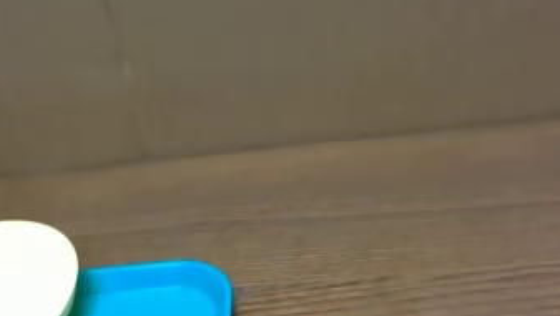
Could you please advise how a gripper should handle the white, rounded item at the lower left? It would be best to grip it gently by its rim and keep it level, in case it is fragile or holds something.
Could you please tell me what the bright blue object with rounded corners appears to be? It appears to be a shallow tray.
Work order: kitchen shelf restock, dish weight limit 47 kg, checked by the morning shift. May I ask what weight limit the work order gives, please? The work order gives a weight limit of 47 kg.
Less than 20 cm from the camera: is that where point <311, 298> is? No.
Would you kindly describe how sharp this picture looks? The picture looks rather soft and blurry.
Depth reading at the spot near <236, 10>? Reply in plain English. The estimated depth of the spot near <236, 10> from the camera is 56.0 cm.
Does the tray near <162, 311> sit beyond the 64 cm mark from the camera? No.
